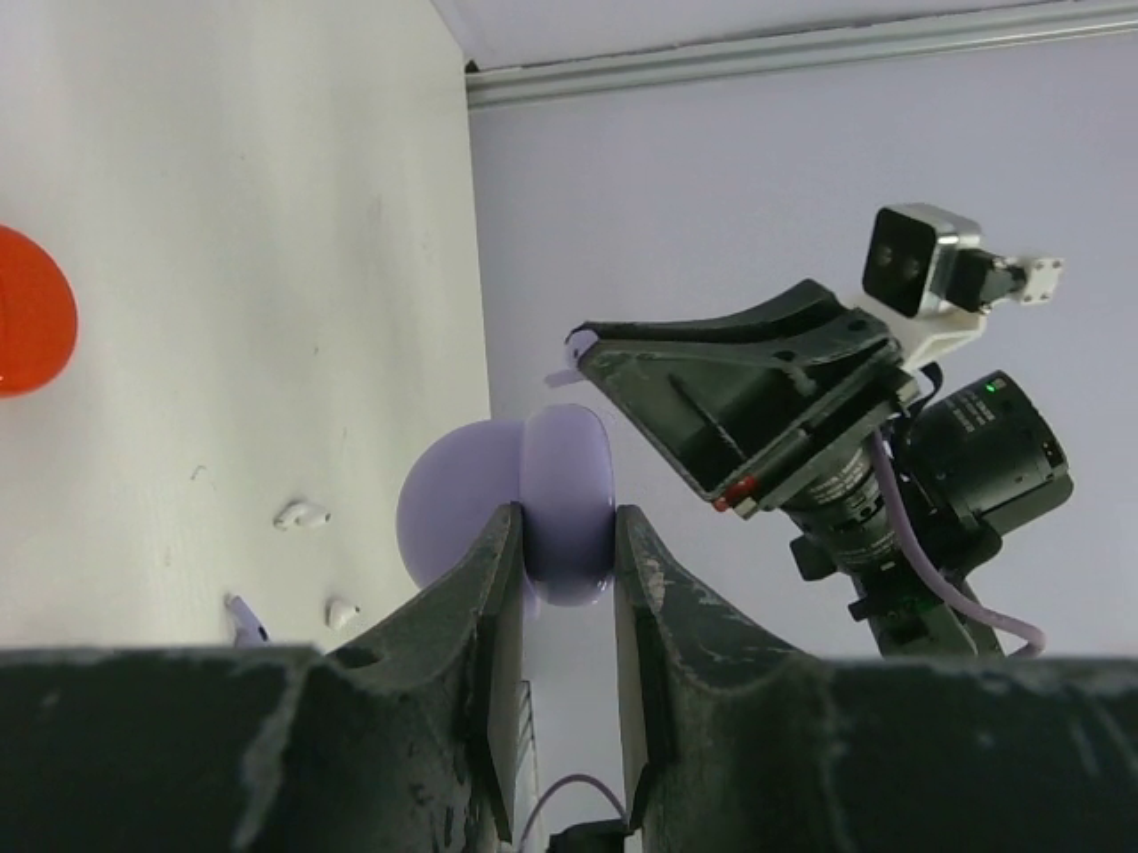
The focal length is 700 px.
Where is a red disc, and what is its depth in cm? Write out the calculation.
Pixel: (38, 302)
Edge pixels: (39, 247), (39, 386)
Size in pixels = 386 - 247 = 139 px
Actual size ≈ 4.1 cm
Depth = focal length * actual size / size in pixels = 700 * 4.1 / 139 = 20.6 cm
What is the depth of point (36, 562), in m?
0.213
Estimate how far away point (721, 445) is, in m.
0.286
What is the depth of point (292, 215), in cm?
37.9
